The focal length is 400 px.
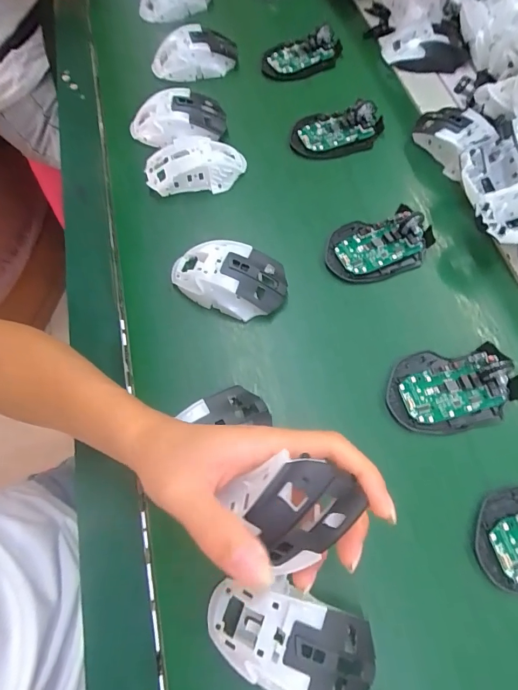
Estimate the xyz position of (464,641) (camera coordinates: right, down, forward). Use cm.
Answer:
(17.8, 25.8, 34.4)

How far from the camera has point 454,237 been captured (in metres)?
0.470

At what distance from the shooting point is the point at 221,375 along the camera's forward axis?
1.239ft

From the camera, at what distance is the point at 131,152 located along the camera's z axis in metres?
0.811

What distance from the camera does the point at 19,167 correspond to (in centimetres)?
90.6

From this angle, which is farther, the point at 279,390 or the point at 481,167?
the point at 481,167

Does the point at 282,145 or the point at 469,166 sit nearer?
the point at 469,166

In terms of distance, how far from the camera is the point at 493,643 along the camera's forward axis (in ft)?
1.108

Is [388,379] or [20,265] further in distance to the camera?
[20,265]

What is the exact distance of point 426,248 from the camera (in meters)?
0.418

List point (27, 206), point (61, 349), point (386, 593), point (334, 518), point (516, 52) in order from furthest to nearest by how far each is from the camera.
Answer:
point (27, 206), point (516, 52), point (386, 593), point (61, 349), point (334, 518)

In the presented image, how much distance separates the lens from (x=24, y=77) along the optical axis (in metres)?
0.669

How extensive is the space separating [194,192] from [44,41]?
0.453 m

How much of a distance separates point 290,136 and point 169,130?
14.8 centimetres

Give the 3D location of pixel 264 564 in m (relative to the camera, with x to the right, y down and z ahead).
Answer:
(0.002, 0.097, 0.174)

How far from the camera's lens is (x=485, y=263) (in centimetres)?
44.5

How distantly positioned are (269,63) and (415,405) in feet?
1.653

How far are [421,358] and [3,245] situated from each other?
3.501ft

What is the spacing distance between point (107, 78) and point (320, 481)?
0.937m

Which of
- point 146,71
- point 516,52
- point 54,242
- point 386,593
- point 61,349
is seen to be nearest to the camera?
point 61,349

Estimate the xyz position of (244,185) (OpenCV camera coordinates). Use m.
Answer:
(-0.017, -0.190, 0.470)

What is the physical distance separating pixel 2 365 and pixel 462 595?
439 mm

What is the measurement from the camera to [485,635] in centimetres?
34.0
